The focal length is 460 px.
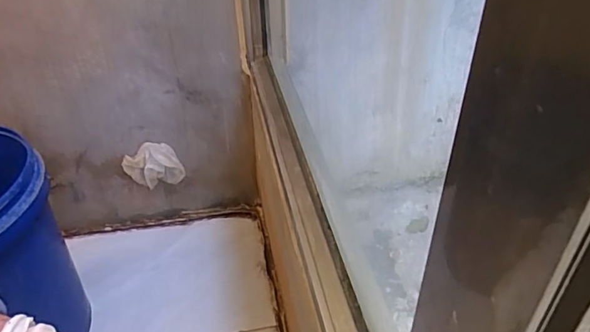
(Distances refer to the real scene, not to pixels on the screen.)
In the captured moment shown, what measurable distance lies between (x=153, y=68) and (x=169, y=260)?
0.395 m

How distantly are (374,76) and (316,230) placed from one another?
57.5cm

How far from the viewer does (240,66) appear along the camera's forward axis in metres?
0.892

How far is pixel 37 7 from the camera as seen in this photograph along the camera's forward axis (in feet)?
2.483

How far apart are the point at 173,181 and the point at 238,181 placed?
0.472 ft

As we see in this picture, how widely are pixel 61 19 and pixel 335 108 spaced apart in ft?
1.856

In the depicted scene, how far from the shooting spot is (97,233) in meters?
1.028

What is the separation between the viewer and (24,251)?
2.054 ft

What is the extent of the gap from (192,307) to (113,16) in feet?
1.810

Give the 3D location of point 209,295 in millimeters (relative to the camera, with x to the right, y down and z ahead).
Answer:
(-167, 252, 902)

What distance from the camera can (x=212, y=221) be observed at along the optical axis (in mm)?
1051

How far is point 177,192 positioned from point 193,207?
52 mm

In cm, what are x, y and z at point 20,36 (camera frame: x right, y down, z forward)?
(-47.7, -22.4, 78.5)

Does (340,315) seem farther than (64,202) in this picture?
No

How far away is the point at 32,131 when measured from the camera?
882 millimetres

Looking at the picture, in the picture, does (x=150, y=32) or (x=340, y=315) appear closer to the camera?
(x=340, y=315)

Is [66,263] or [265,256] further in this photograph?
[265,256]

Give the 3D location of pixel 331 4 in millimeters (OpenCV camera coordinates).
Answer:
(70, -313, 886)

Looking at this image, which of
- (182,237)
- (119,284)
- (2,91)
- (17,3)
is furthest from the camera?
(182,237)

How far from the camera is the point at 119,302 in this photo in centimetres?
88.6

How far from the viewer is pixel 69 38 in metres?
0.802

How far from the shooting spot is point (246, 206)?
1.067 metres

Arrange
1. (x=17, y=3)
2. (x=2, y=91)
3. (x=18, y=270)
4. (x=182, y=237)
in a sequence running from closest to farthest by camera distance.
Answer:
(x=18, y=270) → (x=17, y=3) → (x=2, y=91) → (x=182, y=237)
